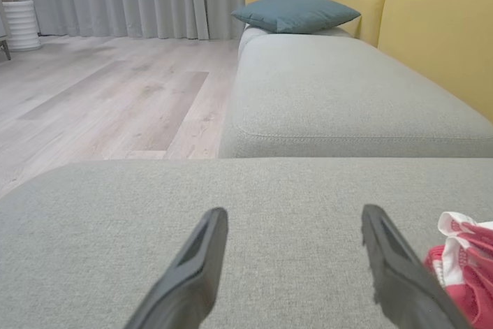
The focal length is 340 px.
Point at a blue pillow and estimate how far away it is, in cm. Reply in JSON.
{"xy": [303, 14], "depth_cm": 156.5}
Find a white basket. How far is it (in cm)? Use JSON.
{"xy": [17, 9], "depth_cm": 251.6}
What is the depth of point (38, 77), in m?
2.051
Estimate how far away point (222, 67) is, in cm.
245.1
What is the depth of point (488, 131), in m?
0.670
